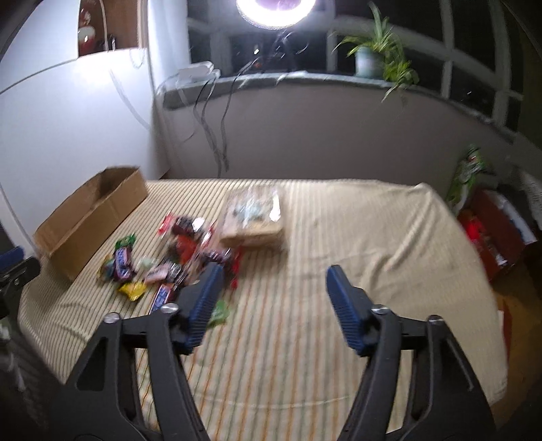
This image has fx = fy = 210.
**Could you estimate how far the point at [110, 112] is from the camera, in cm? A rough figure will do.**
42

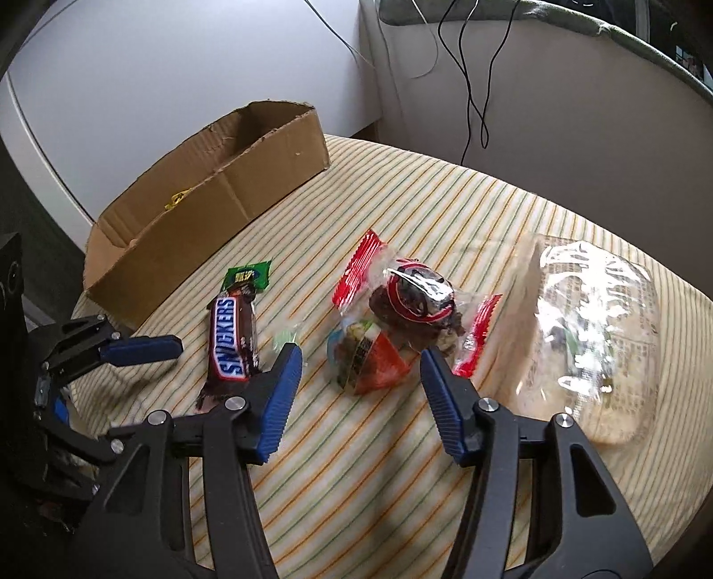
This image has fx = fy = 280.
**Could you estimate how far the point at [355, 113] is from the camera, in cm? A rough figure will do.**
53

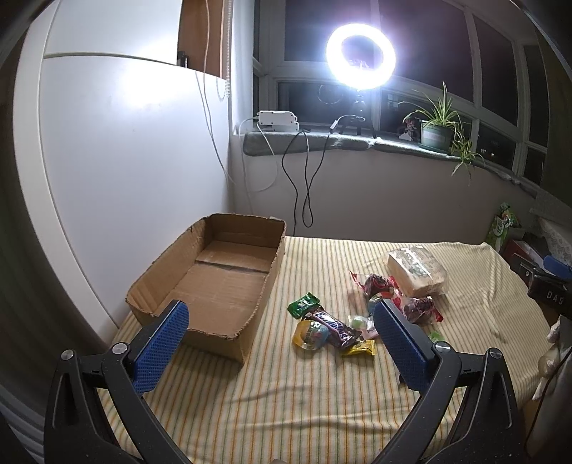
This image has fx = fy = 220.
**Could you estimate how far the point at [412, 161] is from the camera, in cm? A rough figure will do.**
63

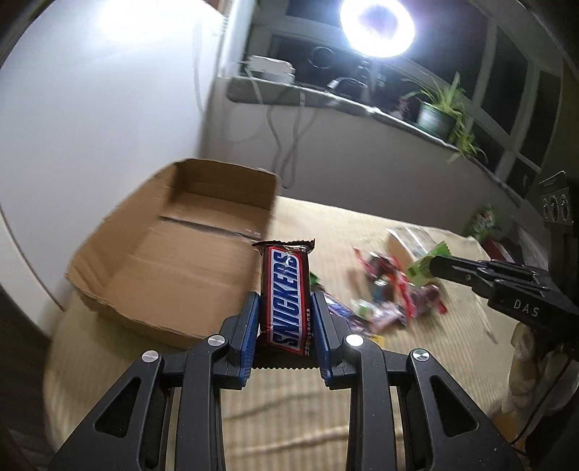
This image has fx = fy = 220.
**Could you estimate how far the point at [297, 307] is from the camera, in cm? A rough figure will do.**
11

